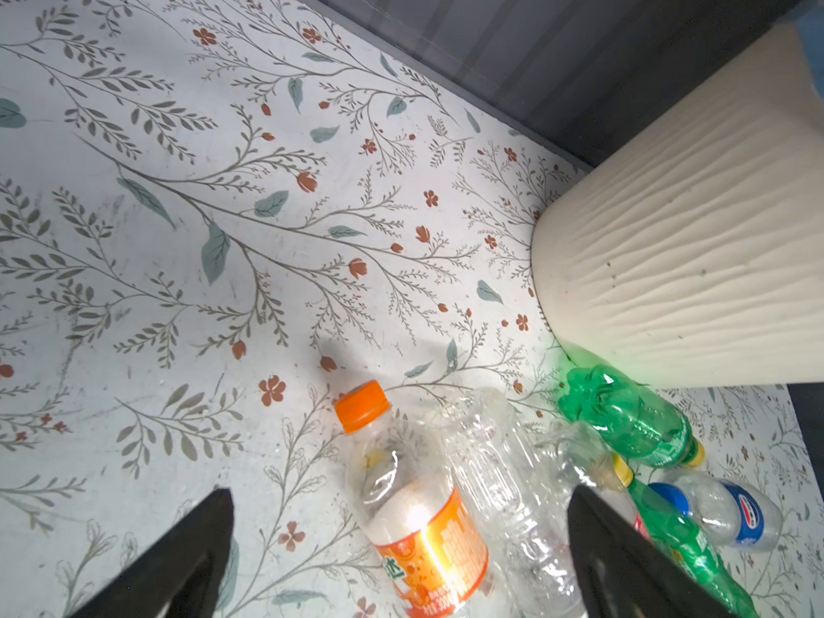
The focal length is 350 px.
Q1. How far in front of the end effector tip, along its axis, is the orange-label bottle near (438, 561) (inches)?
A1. Roughly 1.8 inches

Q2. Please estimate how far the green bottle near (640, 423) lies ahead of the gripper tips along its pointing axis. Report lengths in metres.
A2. Roughly 0.155 metres

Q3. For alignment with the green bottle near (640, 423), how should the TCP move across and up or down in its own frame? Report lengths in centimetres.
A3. Right 20.5 centimetres, down 12.2 centimetres

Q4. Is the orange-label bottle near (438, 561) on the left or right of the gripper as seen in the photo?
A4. Right

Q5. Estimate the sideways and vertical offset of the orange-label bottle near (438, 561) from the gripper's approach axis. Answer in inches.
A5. Right 0.8 inches, down 4.0 inches

